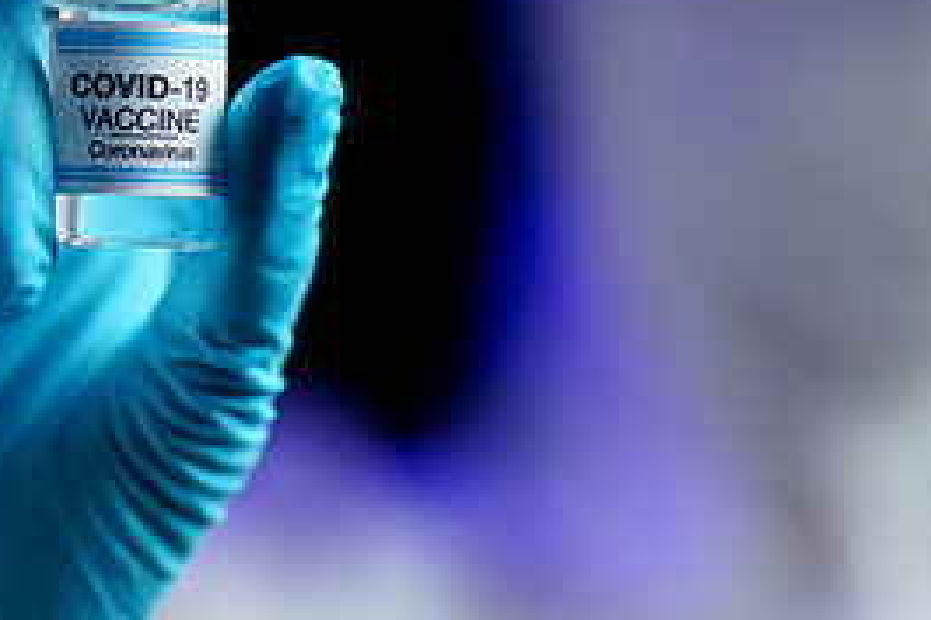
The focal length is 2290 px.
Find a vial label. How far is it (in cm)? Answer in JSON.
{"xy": [138, 106], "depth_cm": 26.8}
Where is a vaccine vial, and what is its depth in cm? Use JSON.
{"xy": [138, 43], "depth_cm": 26.8}
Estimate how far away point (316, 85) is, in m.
0.27
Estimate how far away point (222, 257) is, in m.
0.28
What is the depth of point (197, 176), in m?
0.27
